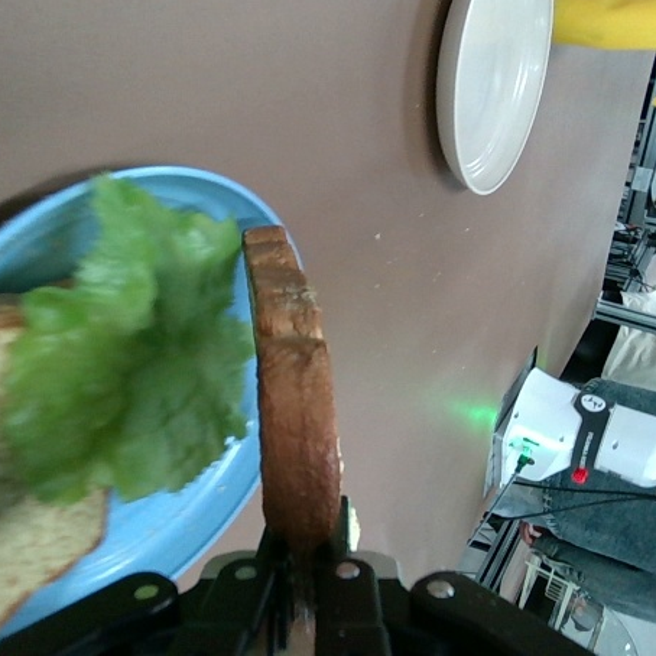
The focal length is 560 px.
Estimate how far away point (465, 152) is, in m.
0.46
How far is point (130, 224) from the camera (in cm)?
17.6
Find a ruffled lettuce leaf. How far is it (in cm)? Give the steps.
Pixel: (129, 359)
Endpoints: (118, 491), (144, 191)
Span in pixels = √((144 − 118)² + (491 − 191)²) = 301 px
Real span ≈ 10.1 cm
Distance from the camera = focal length × real span / span in pixels = 560 × 10.1 / 301 = 18.8 cm
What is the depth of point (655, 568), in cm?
94.6
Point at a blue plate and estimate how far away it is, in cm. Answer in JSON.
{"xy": [161, 532], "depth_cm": 28.0}
